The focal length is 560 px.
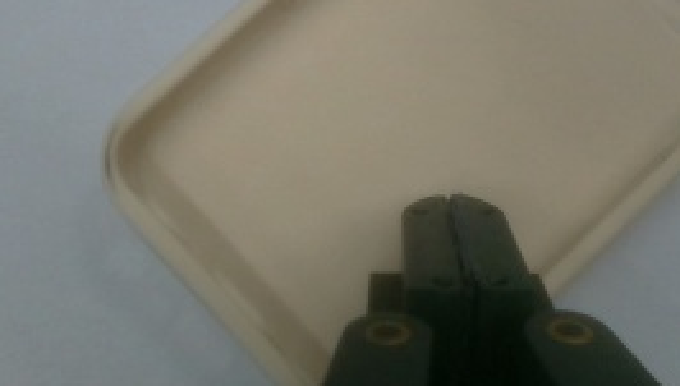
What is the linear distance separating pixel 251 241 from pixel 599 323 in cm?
7.3

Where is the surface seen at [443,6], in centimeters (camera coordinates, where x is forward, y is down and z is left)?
(12.2, -4.1, -2.3)

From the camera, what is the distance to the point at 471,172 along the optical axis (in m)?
0.116

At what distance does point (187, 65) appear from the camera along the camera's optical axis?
4.90 inches

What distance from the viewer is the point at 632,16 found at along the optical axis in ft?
0.386

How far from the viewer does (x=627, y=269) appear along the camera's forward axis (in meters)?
0.110

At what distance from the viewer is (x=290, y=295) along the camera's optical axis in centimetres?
11.6

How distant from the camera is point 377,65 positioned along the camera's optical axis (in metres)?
0.121

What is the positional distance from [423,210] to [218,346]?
52 millimetres

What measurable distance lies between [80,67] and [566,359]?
11.4cm

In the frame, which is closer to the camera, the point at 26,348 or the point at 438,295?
the point at 438,295

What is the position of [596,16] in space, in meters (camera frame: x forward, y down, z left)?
(0.118, -0.039, -0.057)

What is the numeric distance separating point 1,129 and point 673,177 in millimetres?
144

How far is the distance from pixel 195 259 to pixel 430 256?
2.30 inches

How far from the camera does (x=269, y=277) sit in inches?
4.59

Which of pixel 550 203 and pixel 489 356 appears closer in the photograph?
pixel 489 356

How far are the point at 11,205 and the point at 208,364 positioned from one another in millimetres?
53

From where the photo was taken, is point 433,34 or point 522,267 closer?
point 522,267

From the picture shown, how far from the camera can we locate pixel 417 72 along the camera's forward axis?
0.120m

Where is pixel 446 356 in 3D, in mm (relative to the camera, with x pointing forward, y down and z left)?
(72, 22, -14)

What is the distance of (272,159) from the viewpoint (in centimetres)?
12.0
